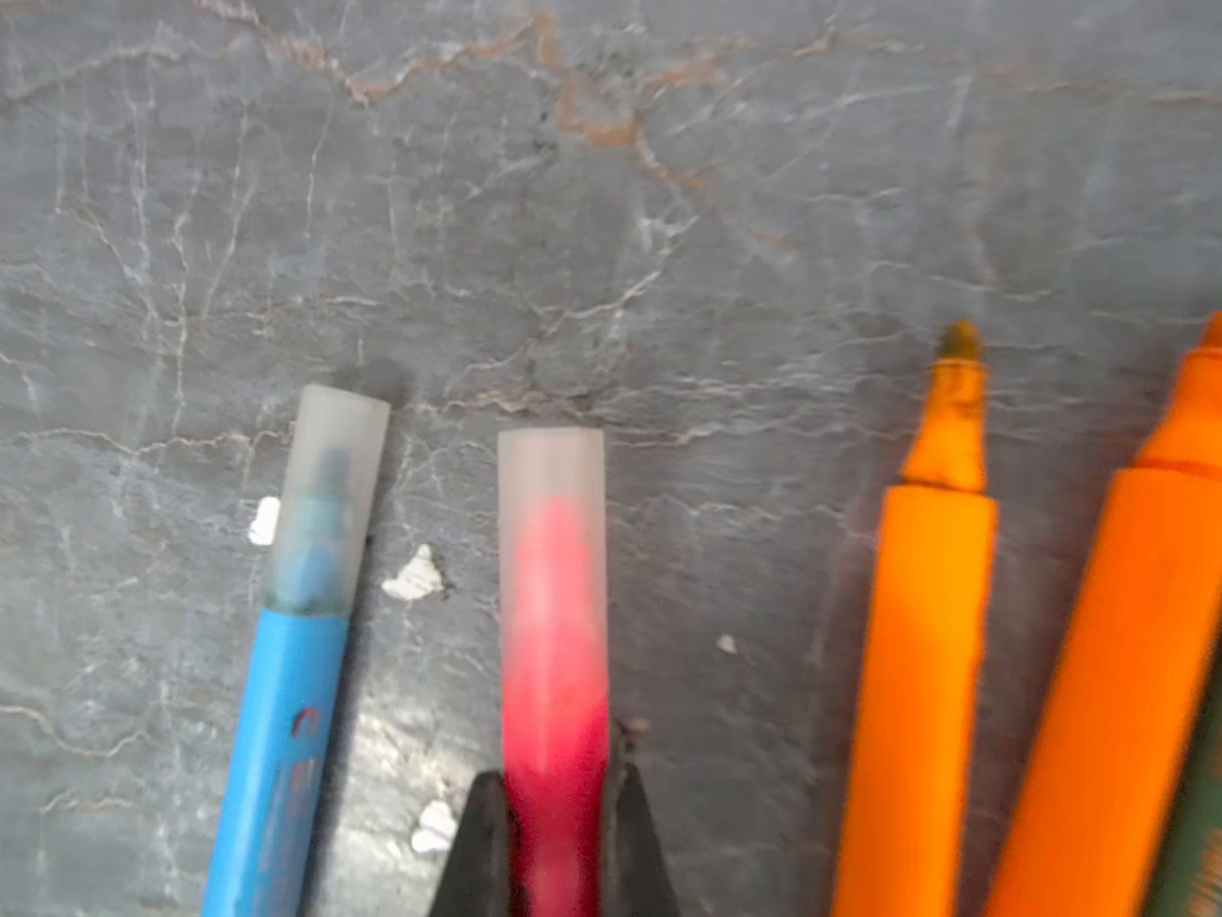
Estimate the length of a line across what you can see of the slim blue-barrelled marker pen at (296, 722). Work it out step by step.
Real size ~ 1.4 cm
Edge pixels: (240, 712), (329, 729)
Size in pixels = sqrt((329 - 240)**2 + (729 - 712)**2) = 91 px
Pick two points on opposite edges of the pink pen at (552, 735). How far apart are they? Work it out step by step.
Real size ~ 1.4 cm
Edge pixels: (503, 736), (608, 734)
Size in pixels = sqrt((608 - 503)**2 + (736 - 734)**2) = 105 px
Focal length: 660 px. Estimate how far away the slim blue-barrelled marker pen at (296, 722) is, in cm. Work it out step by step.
Depth = focal length * real size / size in pixels = 660 * 1.4 / 91 = 10.2 cm
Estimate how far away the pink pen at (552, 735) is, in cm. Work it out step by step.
Depth = focal length * real size / size in pixels = 660 * 1.4 / 105 = 8.8 cm
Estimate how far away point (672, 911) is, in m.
0.069
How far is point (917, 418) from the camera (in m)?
0.112
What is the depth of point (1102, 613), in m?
0.098
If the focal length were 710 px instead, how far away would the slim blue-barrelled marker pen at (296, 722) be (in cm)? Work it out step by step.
Depth = focal length * real size / size in pixels = 710 * 1.4 / 91 = 10.9 cm
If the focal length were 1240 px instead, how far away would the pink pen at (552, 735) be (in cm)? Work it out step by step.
Depth = focal length * real size / size in pixels = 1240 * 1.4 / 105 = 16.5 cm
